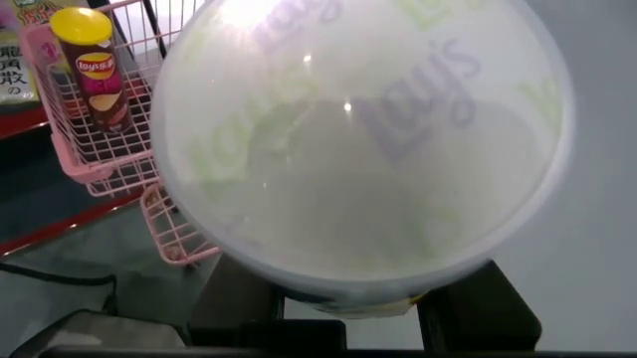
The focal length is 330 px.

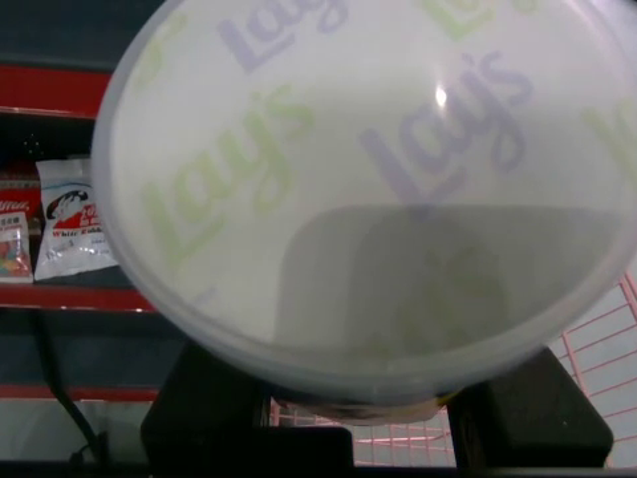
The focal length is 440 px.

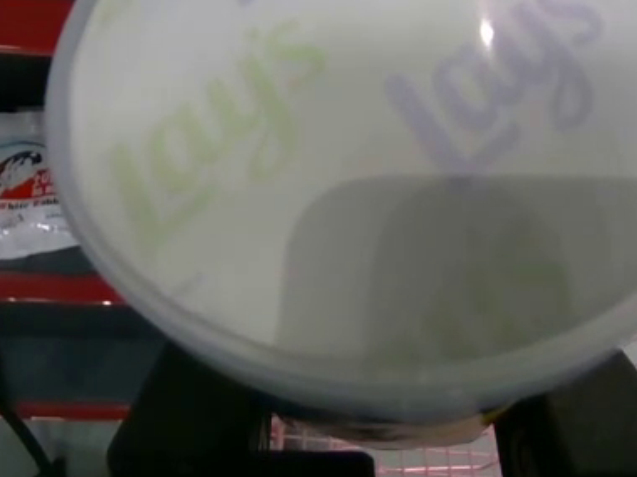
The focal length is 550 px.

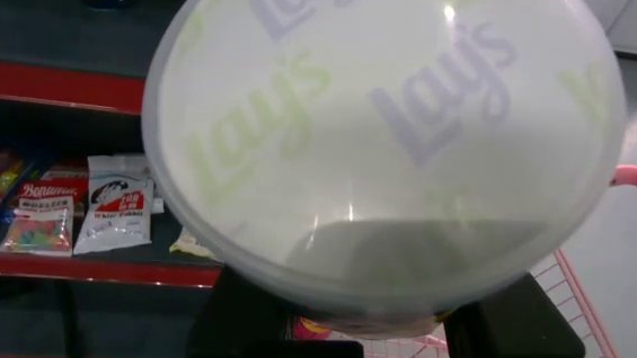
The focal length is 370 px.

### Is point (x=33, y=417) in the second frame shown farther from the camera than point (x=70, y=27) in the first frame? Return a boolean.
True

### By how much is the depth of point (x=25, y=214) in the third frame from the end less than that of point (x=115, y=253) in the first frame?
31.5 centimetres.

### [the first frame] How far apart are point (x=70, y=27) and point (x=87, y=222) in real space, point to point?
78.6 centimetres.

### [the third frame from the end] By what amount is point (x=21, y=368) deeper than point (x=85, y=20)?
58.4 centimetres.

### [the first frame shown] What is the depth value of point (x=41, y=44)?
53.9 centimetres.

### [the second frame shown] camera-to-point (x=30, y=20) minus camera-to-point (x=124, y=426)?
-59.7 centimetres.

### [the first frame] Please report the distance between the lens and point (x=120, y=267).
102.4 centimetres.

